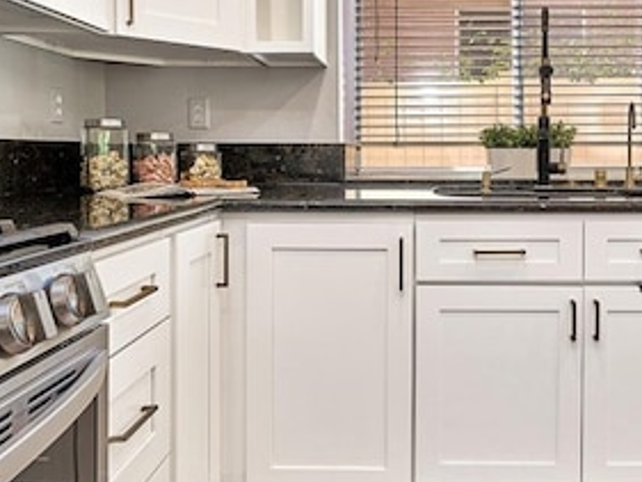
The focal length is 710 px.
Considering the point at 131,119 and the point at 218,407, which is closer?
the point at 218,407

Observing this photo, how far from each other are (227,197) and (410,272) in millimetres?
557

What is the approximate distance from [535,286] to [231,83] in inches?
51.8

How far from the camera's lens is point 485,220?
1934 mm

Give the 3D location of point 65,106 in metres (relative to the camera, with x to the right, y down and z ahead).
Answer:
(-0.80, -0.44, 2.34)

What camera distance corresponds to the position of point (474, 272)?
77.2 inches

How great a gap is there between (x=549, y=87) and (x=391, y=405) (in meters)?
1.32

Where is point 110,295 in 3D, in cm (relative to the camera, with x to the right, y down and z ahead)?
(-37, 9, 134)

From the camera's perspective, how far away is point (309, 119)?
8.44 feet

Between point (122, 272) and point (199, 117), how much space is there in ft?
4.35

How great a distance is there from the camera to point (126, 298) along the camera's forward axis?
4.62 feet

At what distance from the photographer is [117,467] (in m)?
1.37

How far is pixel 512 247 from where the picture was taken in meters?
1.93

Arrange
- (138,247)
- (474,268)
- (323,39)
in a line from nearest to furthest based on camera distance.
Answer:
(138,247) → (474,268) → (323,39)

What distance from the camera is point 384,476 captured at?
204cm

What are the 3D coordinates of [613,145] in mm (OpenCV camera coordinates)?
(1123, -367, 2587)

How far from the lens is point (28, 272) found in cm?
100

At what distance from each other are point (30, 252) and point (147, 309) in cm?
50

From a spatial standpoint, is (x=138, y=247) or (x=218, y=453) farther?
(x=218, y=453)

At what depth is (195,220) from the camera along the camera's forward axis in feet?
5.95

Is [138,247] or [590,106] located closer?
[138,247]

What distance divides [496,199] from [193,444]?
1.00m

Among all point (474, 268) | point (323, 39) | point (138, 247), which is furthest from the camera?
point (323, 39)
